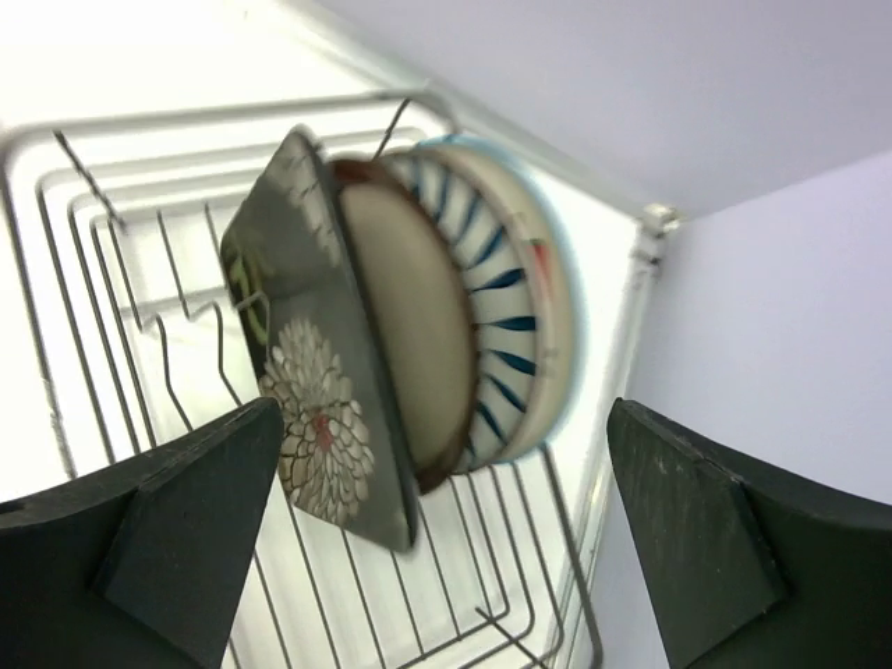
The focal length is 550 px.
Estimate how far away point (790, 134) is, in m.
0.42
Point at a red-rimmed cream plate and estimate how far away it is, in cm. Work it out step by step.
Position in the image: (411, 321)
Endpoints: (381, 165), (459, 447)
Apparent size = √((459 - 381)² + (447 - 165)²) = 293 px
Actual size ≈ 15.0 cm
Distance from the camera = focal length × actual size / apparent size = 550 × 15.0 / 293 = 28.2 cm
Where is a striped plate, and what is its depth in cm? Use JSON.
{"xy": [509, 314], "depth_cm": 28.8}
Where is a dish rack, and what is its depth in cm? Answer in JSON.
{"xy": [98, 265], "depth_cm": 36.8}
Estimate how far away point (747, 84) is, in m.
0.39
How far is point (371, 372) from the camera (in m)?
0.23
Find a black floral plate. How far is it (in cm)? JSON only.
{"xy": [318, 418], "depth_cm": 29.9}
